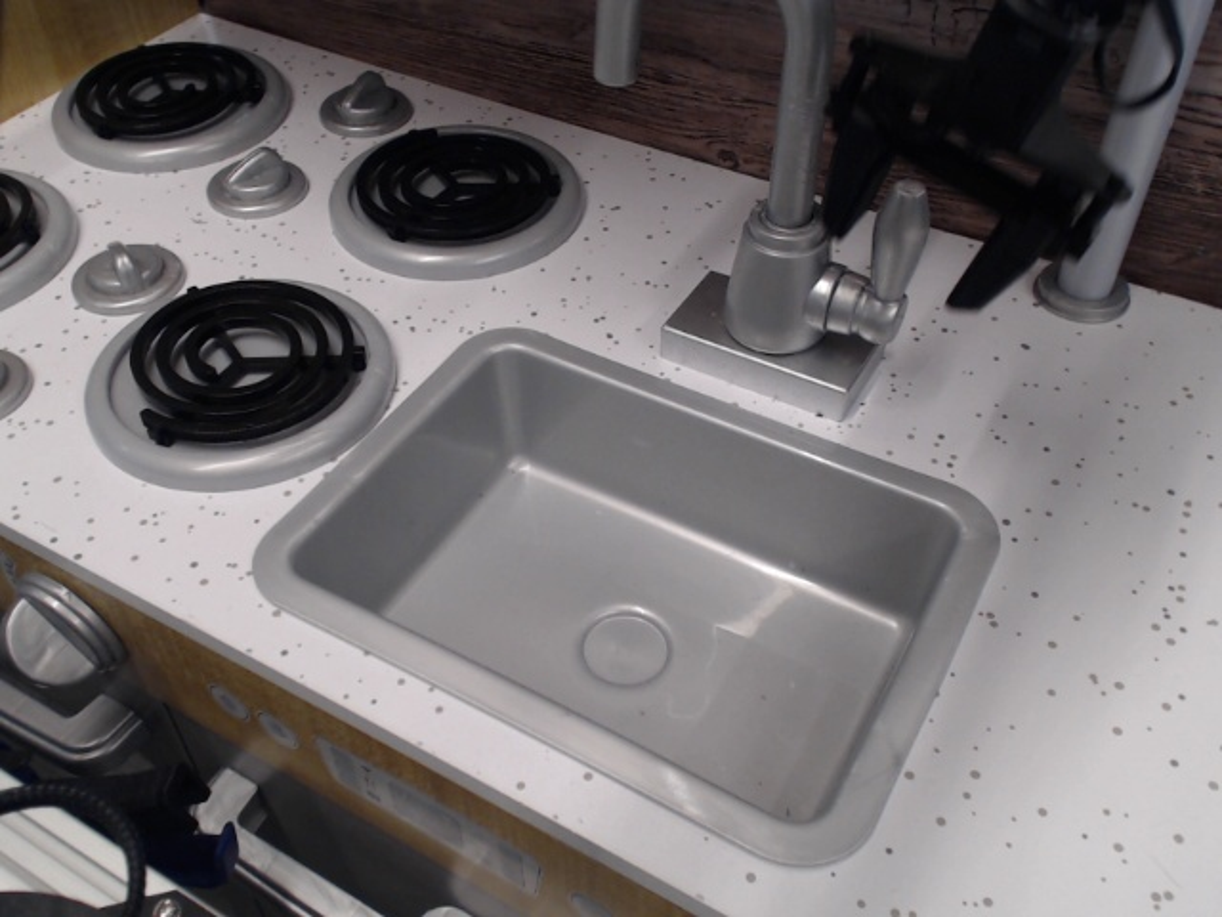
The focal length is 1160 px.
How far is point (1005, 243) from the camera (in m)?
0.392
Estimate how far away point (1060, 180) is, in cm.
37.2
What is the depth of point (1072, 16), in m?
0.331
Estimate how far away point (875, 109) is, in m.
0.394
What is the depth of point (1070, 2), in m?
0.329
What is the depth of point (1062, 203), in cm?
38.0
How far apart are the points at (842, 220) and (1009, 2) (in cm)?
10.5
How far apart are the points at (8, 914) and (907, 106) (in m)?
0.358
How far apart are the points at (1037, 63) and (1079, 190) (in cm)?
4.6
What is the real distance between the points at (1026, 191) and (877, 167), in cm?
5.6
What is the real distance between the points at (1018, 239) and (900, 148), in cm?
5.2
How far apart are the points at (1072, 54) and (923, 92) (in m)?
0.054
